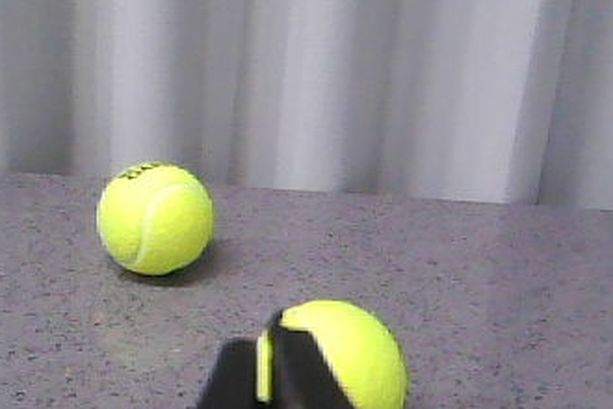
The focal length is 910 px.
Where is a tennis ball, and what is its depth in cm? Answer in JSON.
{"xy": [153, 209], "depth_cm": 51.4}
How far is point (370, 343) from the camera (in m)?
0.38
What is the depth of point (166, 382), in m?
0.44
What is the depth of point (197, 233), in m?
0.53
